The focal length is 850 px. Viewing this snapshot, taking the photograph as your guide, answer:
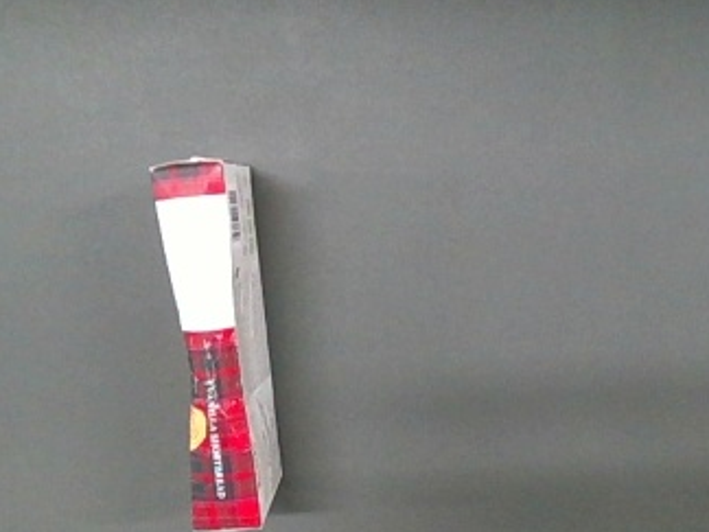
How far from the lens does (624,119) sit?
509 mm

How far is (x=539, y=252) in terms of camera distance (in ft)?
1.706

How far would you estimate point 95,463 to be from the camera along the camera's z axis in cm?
54.5

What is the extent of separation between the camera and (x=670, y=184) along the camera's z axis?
1.680 ft

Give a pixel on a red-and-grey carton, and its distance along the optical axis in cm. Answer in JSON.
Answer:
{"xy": [219, 347], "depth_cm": 46.5}

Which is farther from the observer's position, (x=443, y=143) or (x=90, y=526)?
(x=90, y=526)

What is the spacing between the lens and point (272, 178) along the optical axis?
1.706 ft

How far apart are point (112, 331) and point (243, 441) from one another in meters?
0.125

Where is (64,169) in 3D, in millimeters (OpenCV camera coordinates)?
(-174, -57, 523)

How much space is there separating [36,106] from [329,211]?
7.25 inches

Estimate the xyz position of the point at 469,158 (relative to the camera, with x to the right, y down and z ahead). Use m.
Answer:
(0.069, -0.064, 0.515)

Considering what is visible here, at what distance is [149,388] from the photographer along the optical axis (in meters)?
0.539

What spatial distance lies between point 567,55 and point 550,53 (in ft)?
0.034

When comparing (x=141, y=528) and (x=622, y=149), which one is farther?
(x=141, y=528)

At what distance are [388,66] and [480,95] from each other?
2.23 inches

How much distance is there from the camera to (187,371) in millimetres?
550

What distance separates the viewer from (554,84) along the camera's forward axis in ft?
1.669
